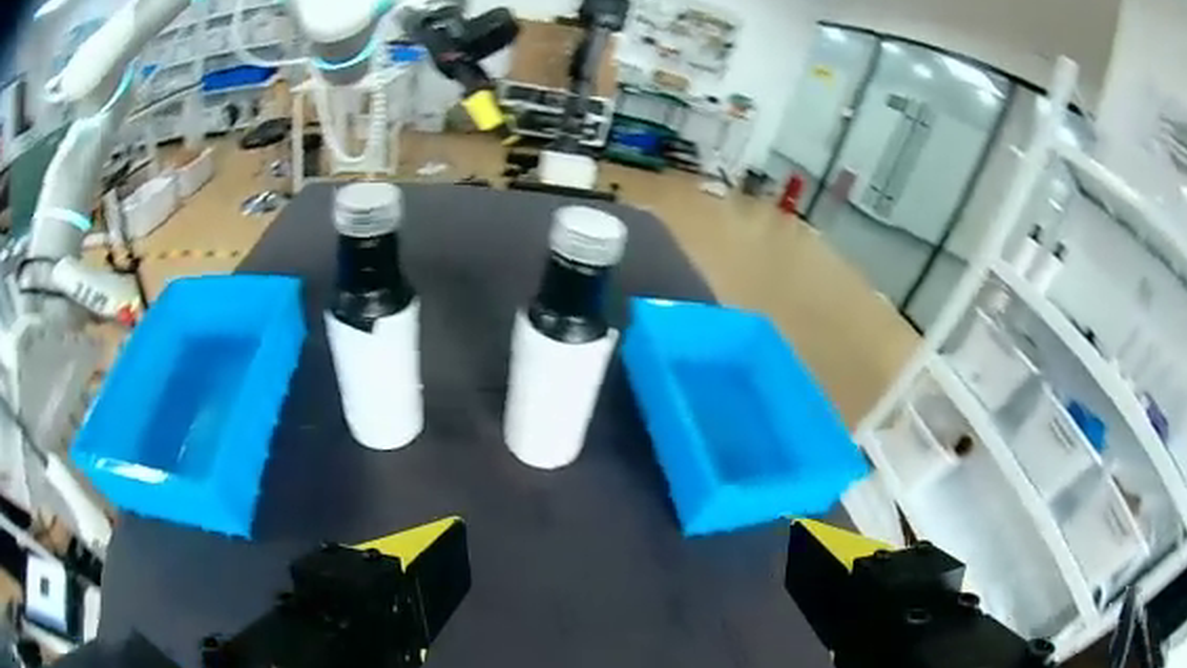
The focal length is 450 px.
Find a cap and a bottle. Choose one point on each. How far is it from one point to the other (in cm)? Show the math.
Cap: pixel (585, 236), depth ≈ 23.3 cm
Bottle: pixel (370, 316), depth ≈ 22.4 cm
Gap in the image plane ≈ 13.5 cm
Depth gap = 23.3 - 22.4 = 0.9 cm
Straight-line distance = √(gap in the image plane² + depth gap²) = √(13.5² + 0.9²) = 13.5 cm
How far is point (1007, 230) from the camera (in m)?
1.031
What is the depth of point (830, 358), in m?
2.299
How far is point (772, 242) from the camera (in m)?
3.362
